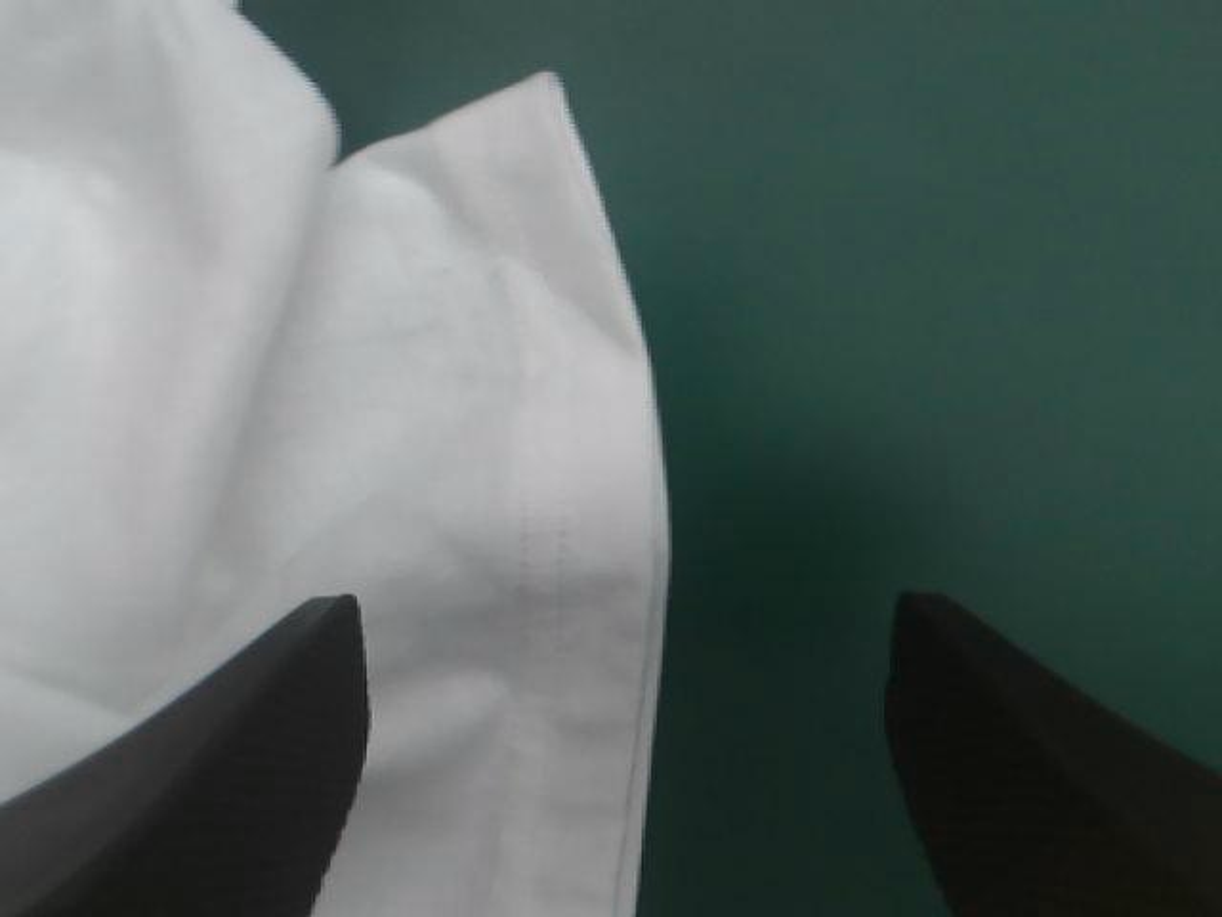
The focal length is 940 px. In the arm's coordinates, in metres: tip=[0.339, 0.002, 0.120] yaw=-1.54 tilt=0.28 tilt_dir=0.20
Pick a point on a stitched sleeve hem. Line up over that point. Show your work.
Stitched sleeve hem: at (575, 554)
Going straight down, the gripper lands at: (627, 577)
Offset right in the image ≈ -0.010 m
Offset up in the image ≈ 0.004 m
Image right, in the arm's axes = (cos(yaw), sin(yaw)) = (cos(-1.54), sin(-1.54)) = (0.031, -1.000)
Image up, in the arm's axes = (-sin(yaw), cos(yaw)) = (1.000, 0.031)
Move = offset right × image right + offset up × image up = -0.010 × (0.031, -1.000) + 0.004 × (1.000, 0.031) = (0.004, 0.010) m
Target = tip + move = (0.339, 0.002) + (0.004, 0.010) = (0.343, 0.012) m
Length of the move = √(0.004² + 0.010²) = 0.011 m
Lined up to begin with (within 0.02 m)? 0.011 < 0.02, so yes
